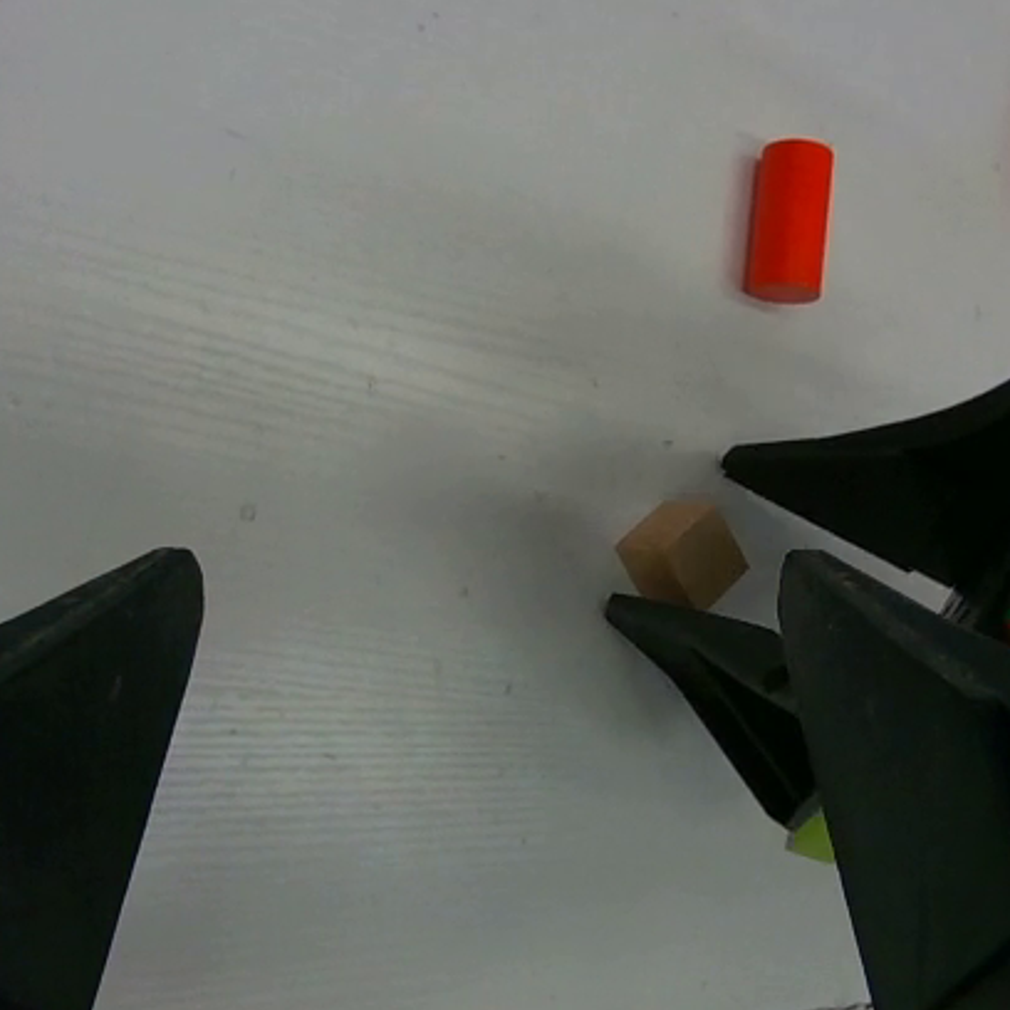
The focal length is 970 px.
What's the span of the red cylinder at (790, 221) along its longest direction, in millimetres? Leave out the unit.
53
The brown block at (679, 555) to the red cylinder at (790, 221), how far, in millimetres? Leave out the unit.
119
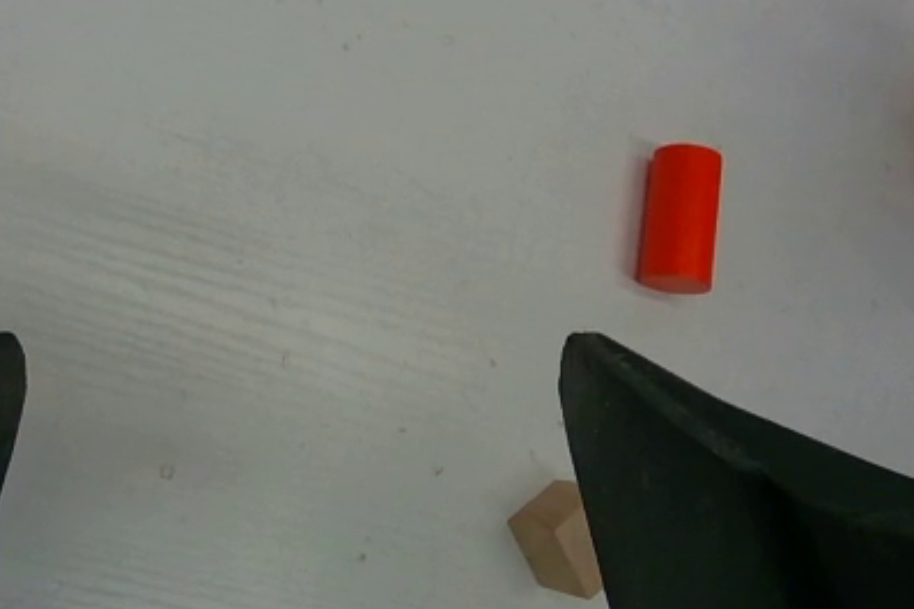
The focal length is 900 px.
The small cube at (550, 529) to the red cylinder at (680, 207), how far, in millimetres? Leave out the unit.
125
